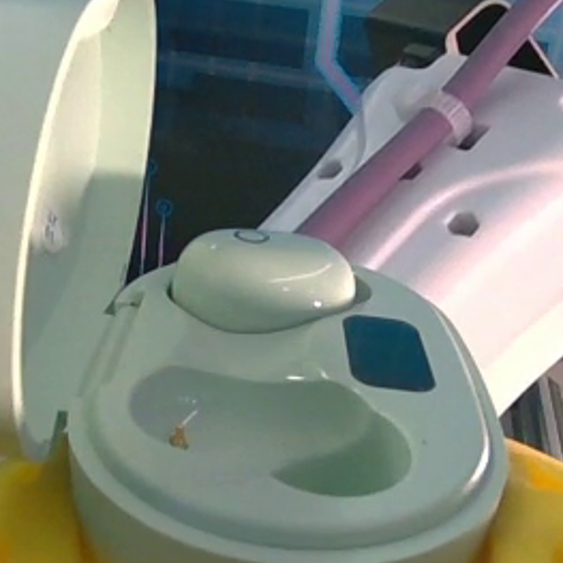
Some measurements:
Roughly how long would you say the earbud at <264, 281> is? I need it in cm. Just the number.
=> 2.0
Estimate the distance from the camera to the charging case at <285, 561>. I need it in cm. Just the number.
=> 6.8
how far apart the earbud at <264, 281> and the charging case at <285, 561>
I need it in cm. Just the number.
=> 3.0
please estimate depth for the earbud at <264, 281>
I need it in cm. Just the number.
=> 9.0
